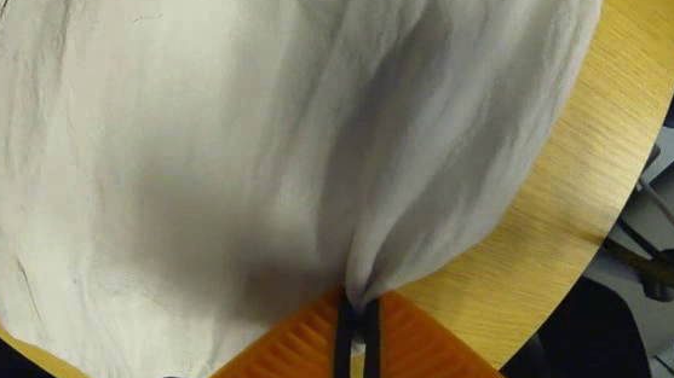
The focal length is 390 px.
Input: dist pixel (193, 77) to pixel (409, 34) (centimetres)?
Output: About 7 cm
Input: dist pixel (131, 295) to pixel (172, 109) (centimetres)?
Output: About 10 cm
Input: dist pixel (200, 149) to pixel (443, 355) (centimetres)?
Output: About 11 cm
Input: is pixel (443, 355) more distant from the lens than pixel (172, 109)
Answer yes or no.
Output: No
Input: Tell me the distance between the camera and pixel (373, 32). Measure in centimetres.
Output: About 11 cm
Input: does the camera sit more than 32 cm from pixel (200, 149)
Answer yes or no.
Output: No
Input: Can you tell how far pixel (409, 34) is from the camera (centimetres)?
Output: About 11 cm
Input: Is the distance from the camera to pixel (131, 295) greater than the distance to pixel (193, 77)? Answer yes or no.
Output: Yes
